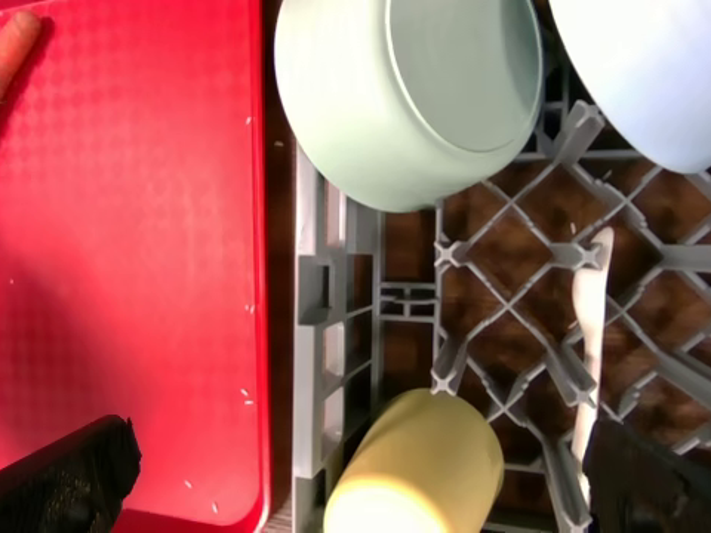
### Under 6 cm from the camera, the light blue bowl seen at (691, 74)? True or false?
false

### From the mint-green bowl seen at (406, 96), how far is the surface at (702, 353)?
~20.9 cm

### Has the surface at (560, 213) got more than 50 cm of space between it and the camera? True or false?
false

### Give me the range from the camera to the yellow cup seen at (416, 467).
19.6 cm.

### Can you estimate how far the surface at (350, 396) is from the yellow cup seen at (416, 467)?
Just about 6.9 cm.

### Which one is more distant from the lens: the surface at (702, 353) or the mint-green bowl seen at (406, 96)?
My answer is the surface at (702, 353).

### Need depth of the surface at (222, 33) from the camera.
Close to 31.6 cm.

